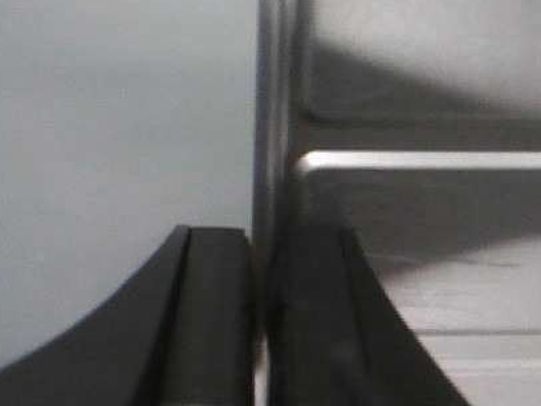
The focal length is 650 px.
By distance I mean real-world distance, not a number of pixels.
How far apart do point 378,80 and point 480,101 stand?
2.0cm

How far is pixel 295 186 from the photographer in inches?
5.08

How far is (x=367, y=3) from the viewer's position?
0.392 feet

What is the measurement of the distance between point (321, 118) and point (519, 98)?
3.8 cm

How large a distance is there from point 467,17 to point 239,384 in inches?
3.16

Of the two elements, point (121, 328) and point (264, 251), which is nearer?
point (121, 328)

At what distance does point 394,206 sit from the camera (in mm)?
132

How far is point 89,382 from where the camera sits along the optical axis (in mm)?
66

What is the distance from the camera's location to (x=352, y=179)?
0.425ft

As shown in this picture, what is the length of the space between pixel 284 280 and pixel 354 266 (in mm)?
13

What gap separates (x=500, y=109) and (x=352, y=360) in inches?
2.75

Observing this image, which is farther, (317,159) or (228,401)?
(317,159)

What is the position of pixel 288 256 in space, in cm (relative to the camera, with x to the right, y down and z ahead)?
(0.3, 0.8, 10.6)

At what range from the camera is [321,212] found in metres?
0.131

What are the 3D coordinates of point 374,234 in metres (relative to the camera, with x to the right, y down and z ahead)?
(0.021, 0.006, 0.133)

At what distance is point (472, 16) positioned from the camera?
0.400 ft

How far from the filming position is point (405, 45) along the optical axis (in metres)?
0.123

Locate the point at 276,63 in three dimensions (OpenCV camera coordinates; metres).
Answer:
(0.001, -0.027, 0.123)

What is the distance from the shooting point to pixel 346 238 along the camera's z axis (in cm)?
11.6

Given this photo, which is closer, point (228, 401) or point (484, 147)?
point (228, 401)

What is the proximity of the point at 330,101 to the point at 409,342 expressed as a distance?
55mm
